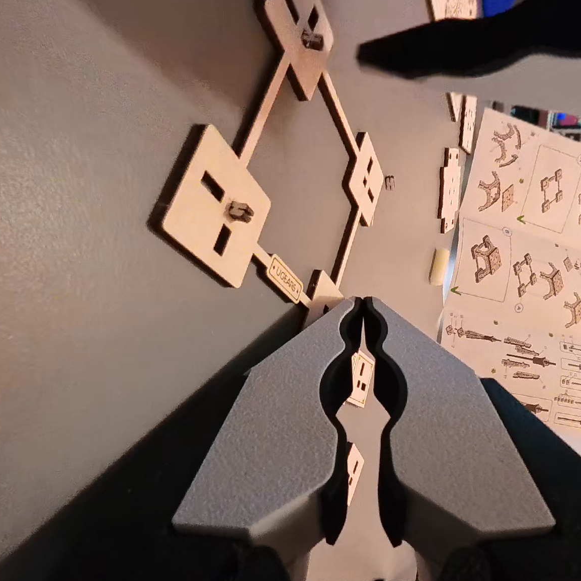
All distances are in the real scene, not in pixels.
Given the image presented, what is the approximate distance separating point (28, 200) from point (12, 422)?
1.27 inches

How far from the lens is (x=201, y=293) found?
96 millimetres

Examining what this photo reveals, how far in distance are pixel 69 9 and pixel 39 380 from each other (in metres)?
0.055

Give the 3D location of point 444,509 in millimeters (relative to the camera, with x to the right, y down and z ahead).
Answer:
(25, 36, 59)

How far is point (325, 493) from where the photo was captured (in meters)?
0.067

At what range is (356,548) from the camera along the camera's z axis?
196 millimetres

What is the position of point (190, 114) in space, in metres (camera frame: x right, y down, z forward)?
(-0.018, -0.034, 0.091)

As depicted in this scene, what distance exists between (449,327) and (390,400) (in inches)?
9.73

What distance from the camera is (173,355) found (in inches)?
3.53

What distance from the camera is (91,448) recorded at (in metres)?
0.076

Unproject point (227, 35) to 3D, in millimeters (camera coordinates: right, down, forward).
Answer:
(-12, -54, 98)

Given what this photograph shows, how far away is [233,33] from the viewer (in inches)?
3.91

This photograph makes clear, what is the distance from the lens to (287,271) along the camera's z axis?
0.388ft

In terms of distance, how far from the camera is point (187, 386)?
0.093 metres

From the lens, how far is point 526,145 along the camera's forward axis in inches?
13.38
